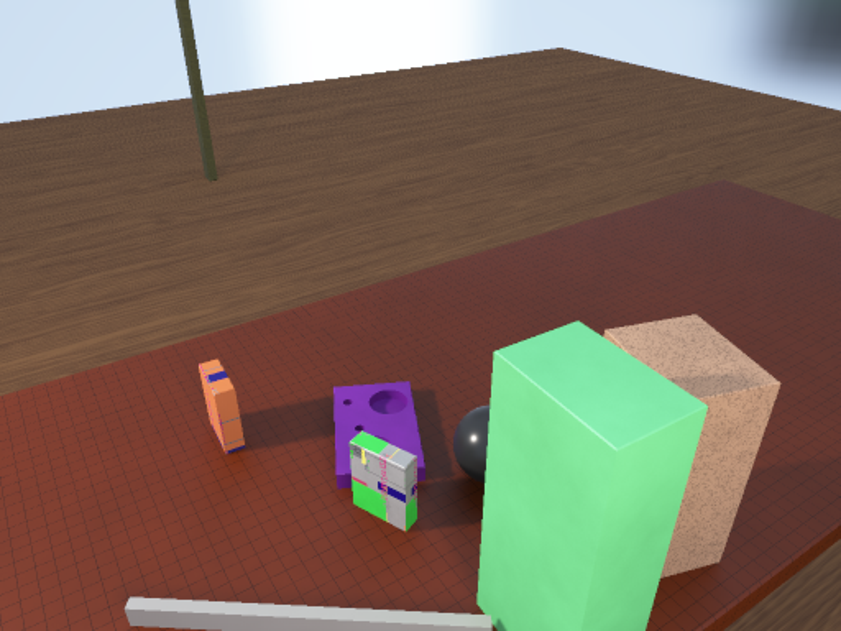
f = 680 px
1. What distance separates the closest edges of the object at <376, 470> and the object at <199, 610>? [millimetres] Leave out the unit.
83
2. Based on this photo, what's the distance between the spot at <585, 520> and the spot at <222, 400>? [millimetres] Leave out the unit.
358
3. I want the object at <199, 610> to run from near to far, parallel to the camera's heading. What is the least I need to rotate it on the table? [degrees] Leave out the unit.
87
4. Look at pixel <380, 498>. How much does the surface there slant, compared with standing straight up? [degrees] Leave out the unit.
0
